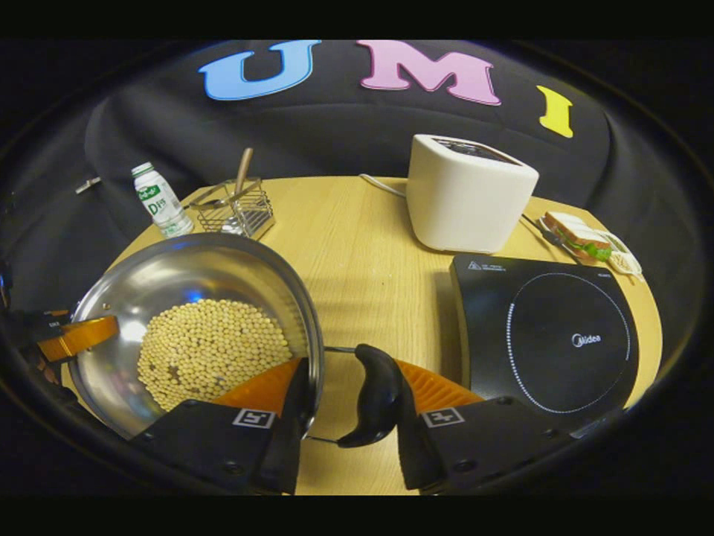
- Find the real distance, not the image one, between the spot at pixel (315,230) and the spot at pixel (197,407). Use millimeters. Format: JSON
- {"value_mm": 306}
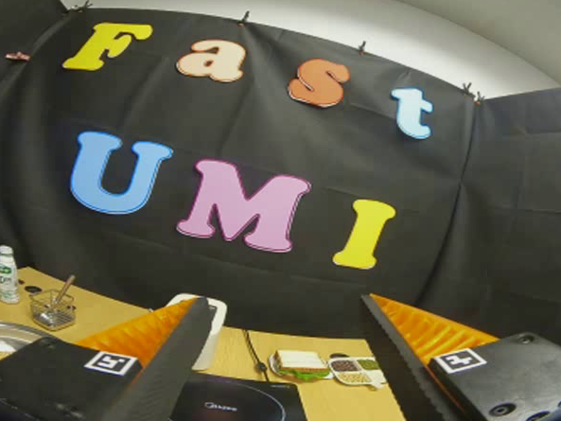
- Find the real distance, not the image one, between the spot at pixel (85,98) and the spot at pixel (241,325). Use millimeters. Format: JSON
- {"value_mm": 1042}
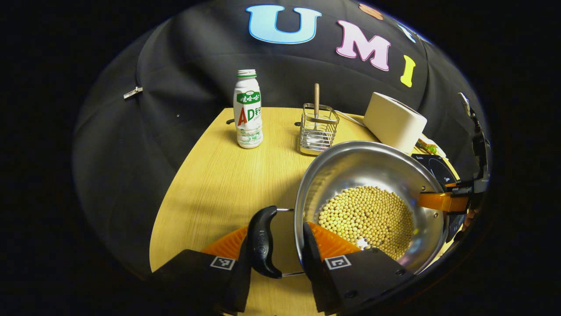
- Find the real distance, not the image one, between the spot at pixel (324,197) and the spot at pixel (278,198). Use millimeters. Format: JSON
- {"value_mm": 75}
